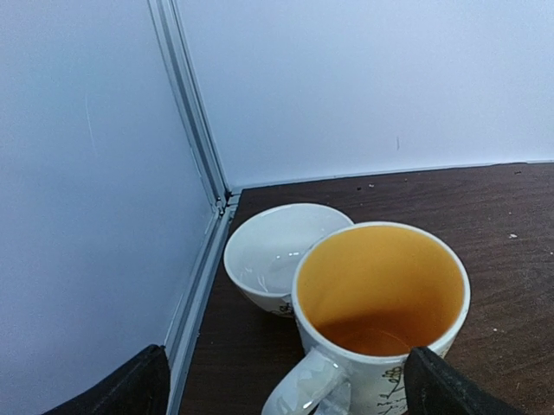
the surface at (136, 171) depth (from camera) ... 12 in.
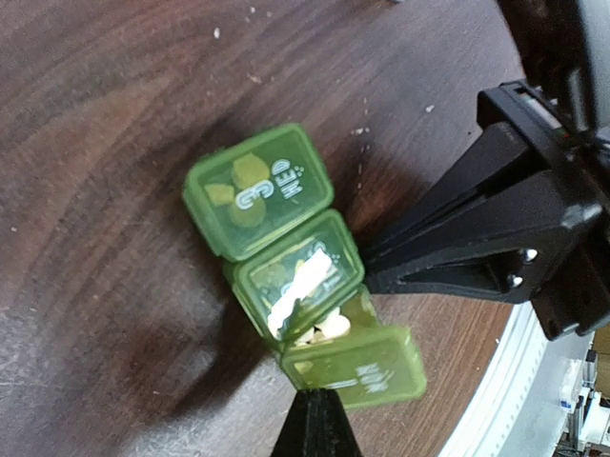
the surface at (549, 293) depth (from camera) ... 4 in.
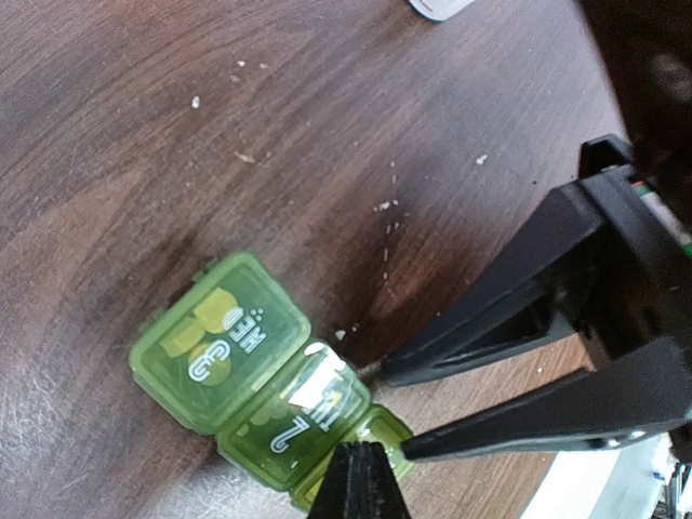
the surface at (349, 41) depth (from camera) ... 5 in.
